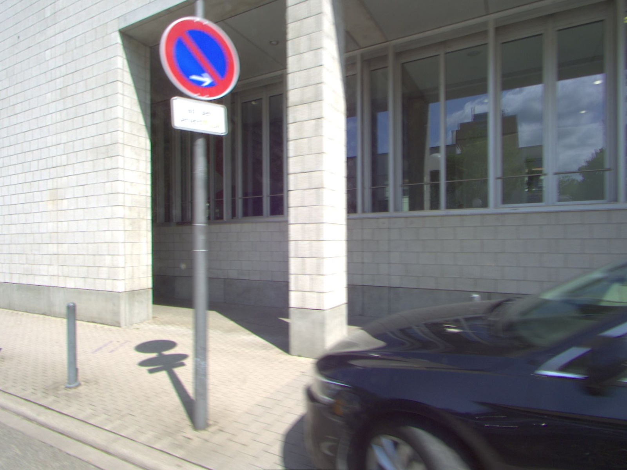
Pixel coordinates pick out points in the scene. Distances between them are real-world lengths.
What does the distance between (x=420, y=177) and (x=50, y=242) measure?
8215mm

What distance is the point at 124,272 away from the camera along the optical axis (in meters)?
6.36

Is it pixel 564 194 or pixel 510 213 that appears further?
pixel 564 194

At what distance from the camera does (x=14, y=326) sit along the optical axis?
6.46m

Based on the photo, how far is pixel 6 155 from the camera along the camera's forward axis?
816 centimetres

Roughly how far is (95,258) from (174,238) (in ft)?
9.21

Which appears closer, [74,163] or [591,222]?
[591,222]

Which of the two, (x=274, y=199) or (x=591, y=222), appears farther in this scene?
(x=274, y=199)

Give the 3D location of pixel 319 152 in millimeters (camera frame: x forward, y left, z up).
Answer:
(4588, -71, 937)

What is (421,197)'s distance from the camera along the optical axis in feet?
31.4

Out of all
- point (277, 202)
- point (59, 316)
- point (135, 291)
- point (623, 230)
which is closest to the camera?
point (623, 230)

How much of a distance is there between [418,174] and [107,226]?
22.9 feet

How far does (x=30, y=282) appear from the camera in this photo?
301 inches

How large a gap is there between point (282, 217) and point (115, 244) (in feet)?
10.3

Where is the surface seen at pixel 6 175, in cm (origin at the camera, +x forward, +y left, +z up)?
(814, 665, 124)

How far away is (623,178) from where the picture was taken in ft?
17.7

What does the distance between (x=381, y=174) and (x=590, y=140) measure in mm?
9079

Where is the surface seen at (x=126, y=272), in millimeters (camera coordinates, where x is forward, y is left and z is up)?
(6390, 3157, -615)

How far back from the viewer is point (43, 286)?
739 centimetres

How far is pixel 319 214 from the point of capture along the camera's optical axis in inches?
181

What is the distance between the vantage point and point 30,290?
7.65 m

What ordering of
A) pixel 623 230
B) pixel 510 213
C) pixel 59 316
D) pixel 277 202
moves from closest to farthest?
1. pixel 623 230
2. pixel 510 213
3. pixel 59 316
4. pixel 277 202

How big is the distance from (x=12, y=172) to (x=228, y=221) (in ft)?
15.2
